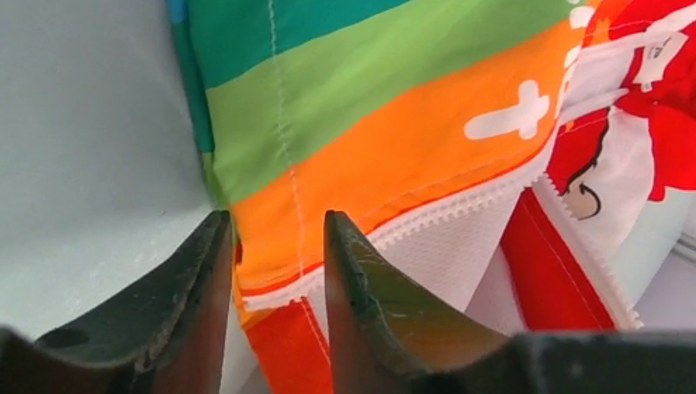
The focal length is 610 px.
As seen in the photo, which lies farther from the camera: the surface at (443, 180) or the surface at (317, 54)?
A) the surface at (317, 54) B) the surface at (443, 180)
B
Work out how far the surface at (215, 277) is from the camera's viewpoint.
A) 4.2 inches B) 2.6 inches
A
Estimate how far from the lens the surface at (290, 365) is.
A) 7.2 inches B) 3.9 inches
A
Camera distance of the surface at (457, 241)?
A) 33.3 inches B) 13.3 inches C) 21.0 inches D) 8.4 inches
D
